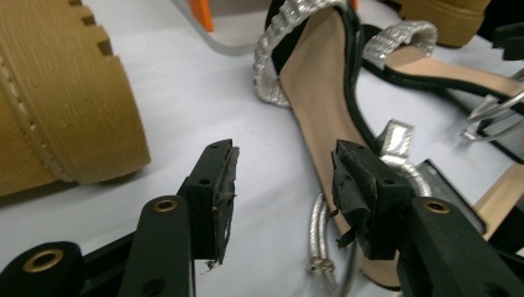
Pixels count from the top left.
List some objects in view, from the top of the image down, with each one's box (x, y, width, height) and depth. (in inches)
1. brown platform shoe: [0, 0, 150, 196], 4.4 in
2. brown platform shoe: [394, 0, 97, 47], 14.7 in

